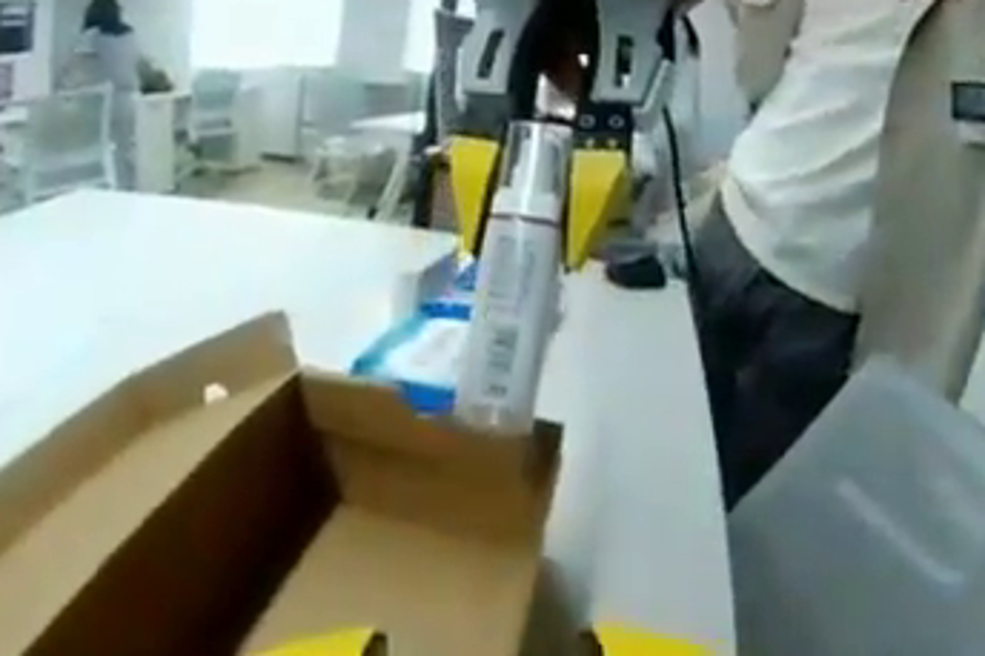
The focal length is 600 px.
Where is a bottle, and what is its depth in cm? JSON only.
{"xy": [516, 270], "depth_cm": 22.2}
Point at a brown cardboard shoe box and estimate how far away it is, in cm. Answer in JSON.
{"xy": [244, 499], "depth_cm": 28.5}
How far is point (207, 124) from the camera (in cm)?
414.3
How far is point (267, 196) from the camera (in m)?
3.911
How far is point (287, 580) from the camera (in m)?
0.301
